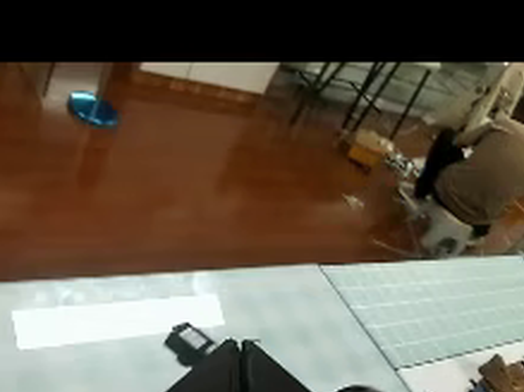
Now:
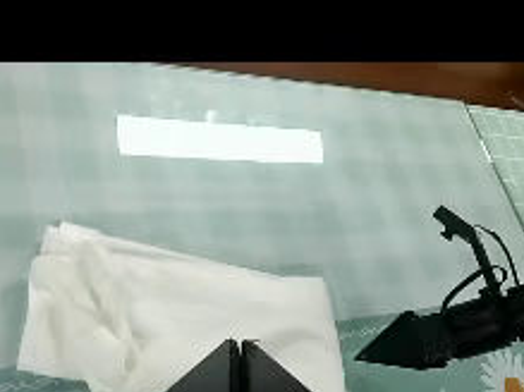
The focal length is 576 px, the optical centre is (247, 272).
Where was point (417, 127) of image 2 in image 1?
[281, 293]
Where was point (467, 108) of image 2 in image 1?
[321, 269]
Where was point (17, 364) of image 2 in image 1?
out of view
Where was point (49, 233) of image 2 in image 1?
out of view
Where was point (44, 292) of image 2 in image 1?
out of view
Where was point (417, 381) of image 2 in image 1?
out of view
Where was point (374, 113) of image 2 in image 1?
[240, 287]
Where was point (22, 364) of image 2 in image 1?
out of view
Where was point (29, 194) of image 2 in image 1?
out of view
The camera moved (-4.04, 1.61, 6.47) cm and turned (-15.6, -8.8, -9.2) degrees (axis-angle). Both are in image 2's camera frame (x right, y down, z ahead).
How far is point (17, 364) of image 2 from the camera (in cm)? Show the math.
Same point in image 1: out of view, so can't triangulate
Estimated depth ~ 51.1 cm
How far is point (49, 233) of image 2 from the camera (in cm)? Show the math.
Same point in image 1: out of view, so can't triangulate
Estimated depth ~ 57.3 cm
